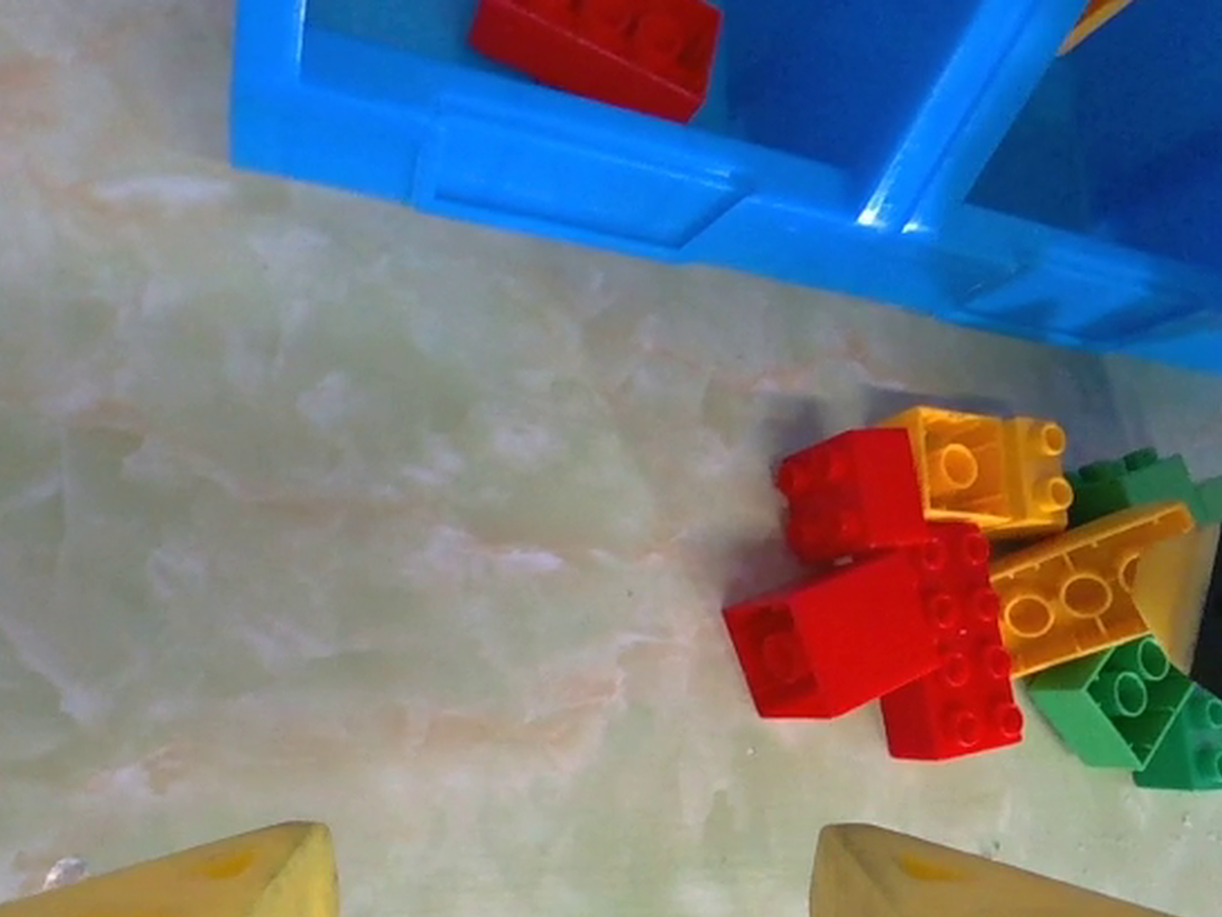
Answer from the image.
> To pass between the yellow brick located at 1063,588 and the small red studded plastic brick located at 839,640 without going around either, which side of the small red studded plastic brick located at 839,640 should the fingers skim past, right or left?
right
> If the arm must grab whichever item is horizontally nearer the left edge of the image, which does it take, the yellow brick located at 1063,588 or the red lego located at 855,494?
the red lego
